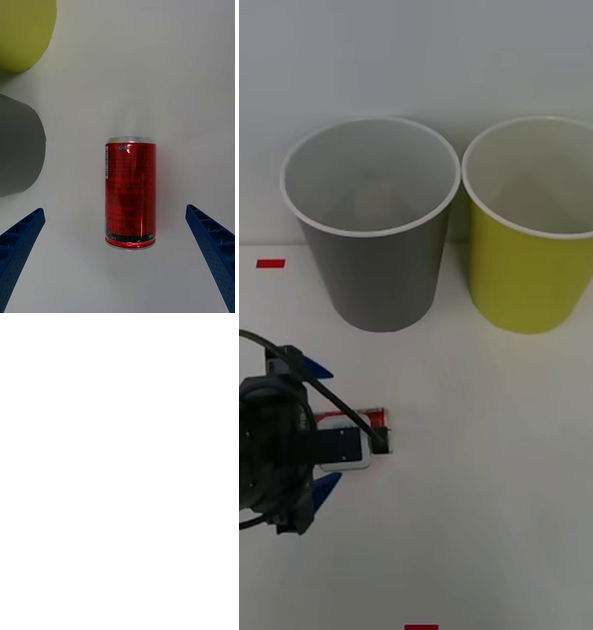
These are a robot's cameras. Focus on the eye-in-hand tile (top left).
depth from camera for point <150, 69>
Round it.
22 centimetres
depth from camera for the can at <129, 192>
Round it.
17 centimetres
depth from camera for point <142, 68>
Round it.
22 centimetres
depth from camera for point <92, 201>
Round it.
25 centimetres
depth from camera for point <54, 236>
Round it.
29 centimetres
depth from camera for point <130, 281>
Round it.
22 centimetres
